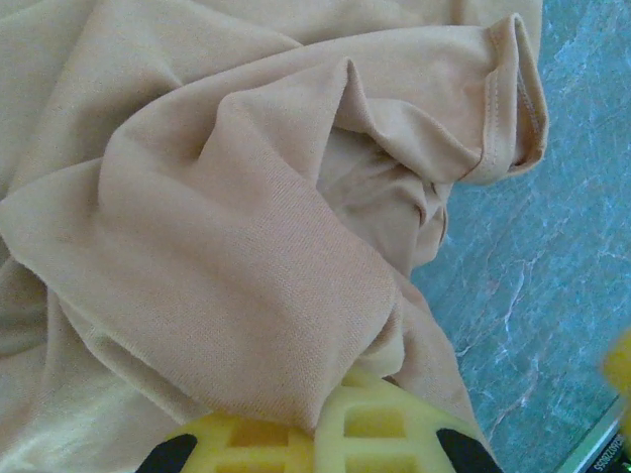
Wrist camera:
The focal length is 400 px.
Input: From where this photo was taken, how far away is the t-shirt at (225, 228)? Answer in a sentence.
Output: I'd estimate 7.5 centimeters.
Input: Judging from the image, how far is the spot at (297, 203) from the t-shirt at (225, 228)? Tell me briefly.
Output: Close to 1.6 centimeters.
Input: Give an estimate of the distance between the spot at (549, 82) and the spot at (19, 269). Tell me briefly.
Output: Around 29.0 centimeters.
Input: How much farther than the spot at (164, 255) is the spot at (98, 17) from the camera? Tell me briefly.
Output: 3.4 centimeters more distance.
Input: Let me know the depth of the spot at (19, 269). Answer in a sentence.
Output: It's roughly 11.5 centimeters from the lens.
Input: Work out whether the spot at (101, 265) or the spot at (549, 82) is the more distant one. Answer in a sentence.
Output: The spot at (549, 82) is the farther one.
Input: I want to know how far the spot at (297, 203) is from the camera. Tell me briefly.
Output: Close to 8.2 centimeters.
